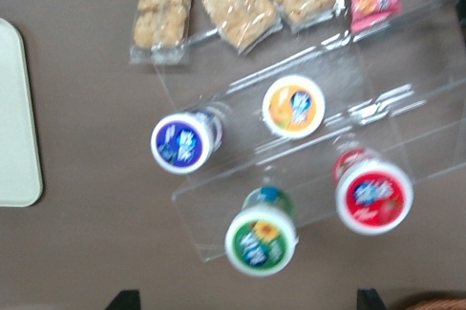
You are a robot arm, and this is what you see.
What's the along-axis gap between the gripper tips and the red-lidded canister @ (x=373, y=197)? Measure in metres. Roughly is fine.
I'd say 0.13 m.
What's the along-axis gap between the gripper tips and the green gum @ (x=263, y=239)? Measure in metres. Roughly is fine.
I'd say 0.13 m.
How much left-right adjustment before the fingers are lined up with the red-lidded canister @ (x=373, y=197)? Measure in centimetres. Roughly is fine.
Looks like 8 cm to the right.
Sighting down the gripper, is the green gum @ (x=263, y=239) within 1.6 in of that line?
Yes.
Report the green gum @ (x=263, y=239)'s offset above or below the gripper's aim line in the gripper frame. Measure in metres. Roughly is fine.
The gripper should go 0.02 m down.
